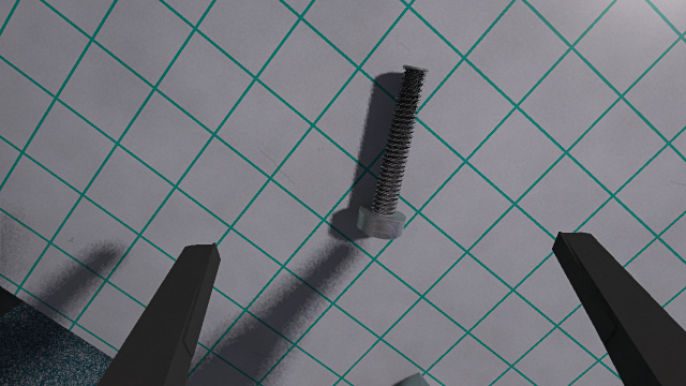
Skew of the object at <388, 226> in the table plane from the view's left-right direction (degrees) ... 79°
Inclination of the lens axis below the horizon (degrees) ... 74°
